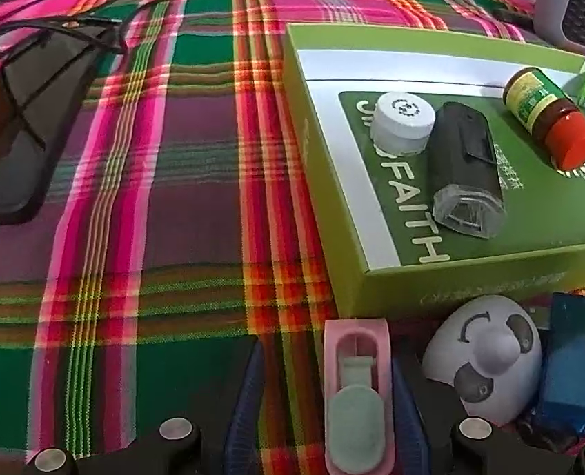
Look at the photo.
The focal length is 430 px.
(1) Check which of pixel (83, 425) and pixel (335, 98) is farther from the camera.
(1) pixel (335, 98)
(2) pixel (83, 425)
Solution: 1
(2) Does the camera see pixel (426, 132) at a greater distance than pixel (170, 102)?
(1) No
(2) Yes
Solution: 1
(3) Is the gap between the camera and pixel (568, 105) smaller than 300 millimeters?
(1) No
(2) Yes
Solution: 2
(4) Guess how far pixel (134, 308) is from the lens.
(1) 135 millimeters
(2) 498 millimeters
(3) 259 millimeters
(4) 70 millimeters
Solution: 1
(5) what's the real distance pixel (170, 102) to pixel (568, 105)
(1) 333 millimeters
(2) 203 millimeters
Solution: 2
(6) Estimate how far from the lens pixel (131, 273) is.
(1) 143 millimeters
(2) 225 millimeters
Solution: 1
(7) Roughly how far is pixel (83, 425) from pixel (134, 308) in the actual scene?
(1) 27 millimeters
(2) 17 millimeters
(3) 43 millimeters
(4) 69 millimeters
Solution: 3
